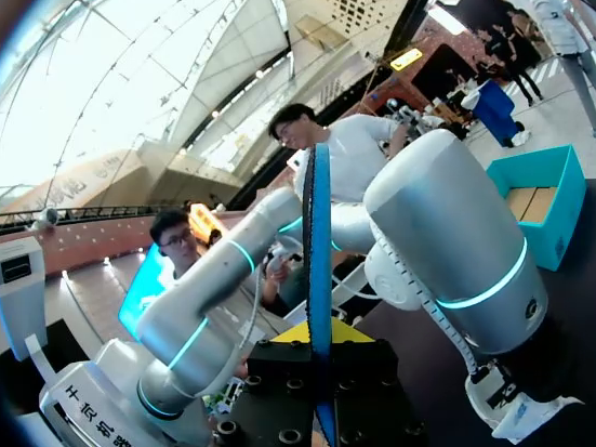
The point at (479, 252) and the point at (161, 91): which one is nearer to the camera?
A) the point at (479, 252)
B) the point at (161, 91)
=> A
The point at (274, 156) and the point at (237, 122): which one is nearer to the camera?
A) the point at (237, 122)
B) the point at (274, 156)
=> A
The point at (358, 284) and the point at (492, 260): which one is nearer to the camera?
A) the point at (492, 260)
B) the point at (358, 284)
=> A
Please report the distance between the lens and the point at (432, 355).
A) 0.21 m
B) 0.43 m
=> B
